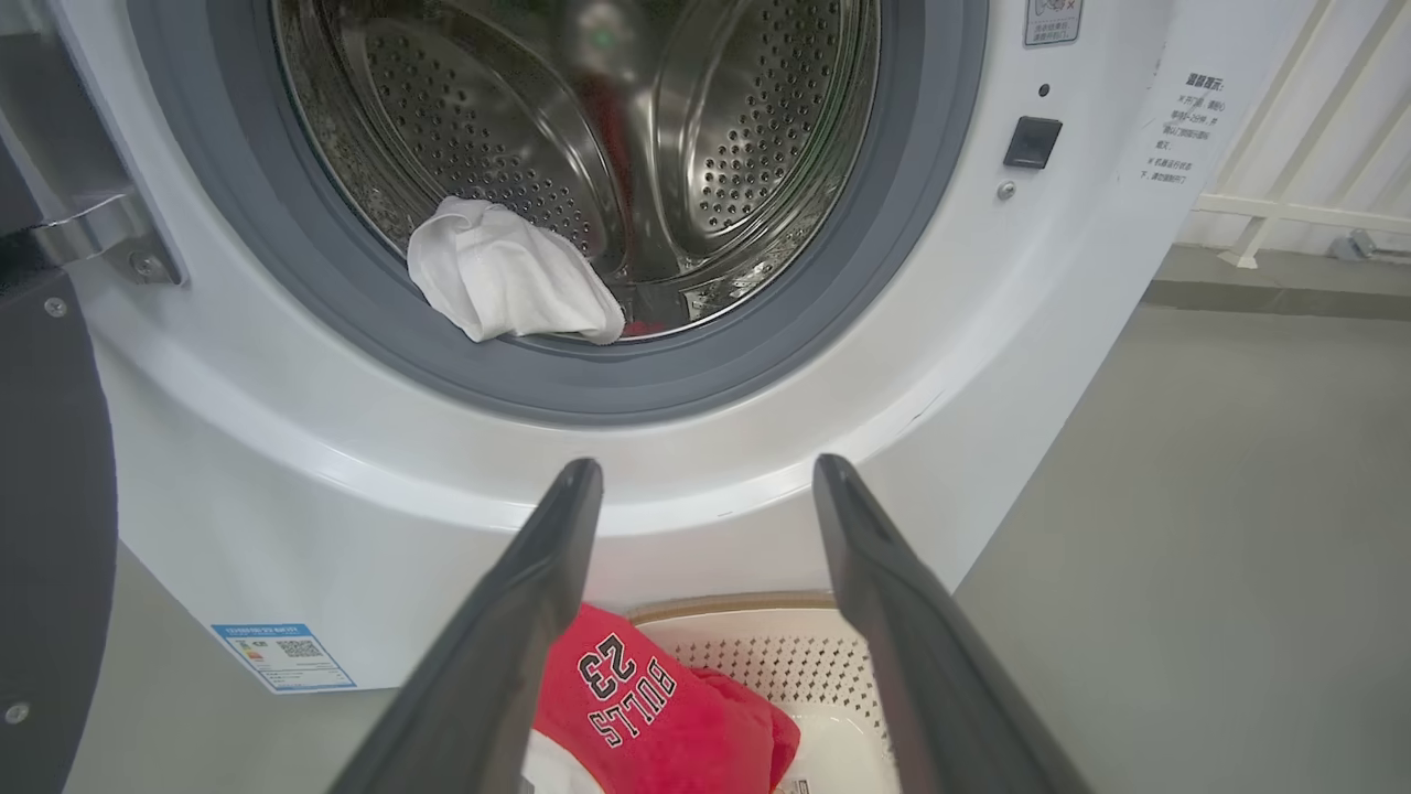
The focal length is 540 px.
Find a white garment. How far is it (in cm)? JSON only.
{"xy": [502, 274], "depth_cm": 32.7}
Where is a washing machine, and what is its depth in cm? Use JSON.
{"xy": [864, 185], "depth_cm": 27.4}
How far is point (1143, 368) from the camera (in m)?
1.049
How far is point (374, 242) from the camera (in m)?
0.304
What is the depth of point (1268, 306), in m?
1.287
